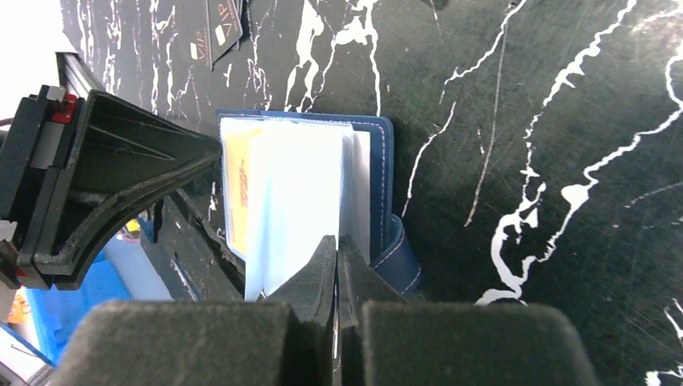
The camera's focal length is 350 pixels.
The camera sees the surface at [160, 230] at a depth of 401 millimetres.
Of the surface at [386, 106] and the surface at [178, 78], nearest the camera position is the surface at [386, 106].
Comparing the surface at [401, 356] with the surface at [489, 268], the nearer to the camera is the surface at [401, 356].
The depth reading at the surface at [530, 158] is 117 millimetres.
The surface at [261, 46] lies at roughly 206 millimetres from the camera.
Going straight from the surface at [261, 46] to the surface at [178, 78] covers 125 millimetres.
